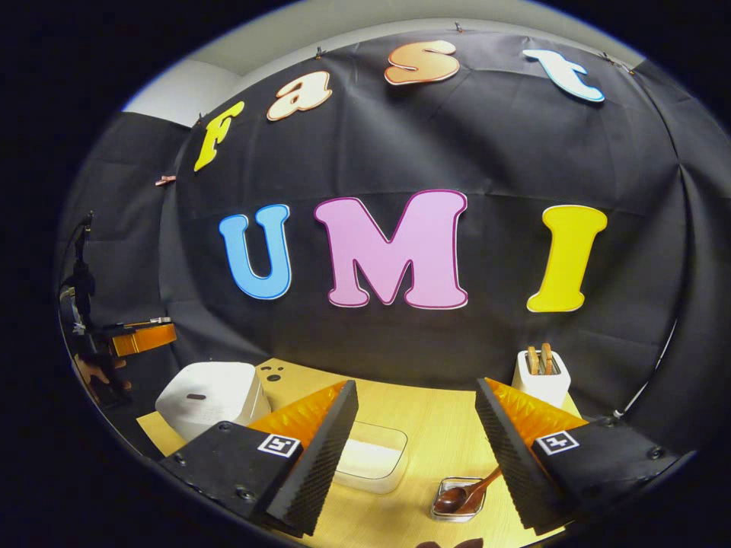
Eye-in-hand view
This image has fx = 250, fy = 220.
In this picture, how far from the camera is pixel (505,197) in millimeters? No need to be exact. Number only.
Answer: 424
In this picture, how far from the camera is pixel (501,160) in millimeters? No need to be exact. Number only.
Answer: 402
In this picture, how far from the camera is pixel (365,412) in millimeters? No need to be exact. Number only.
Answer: 564
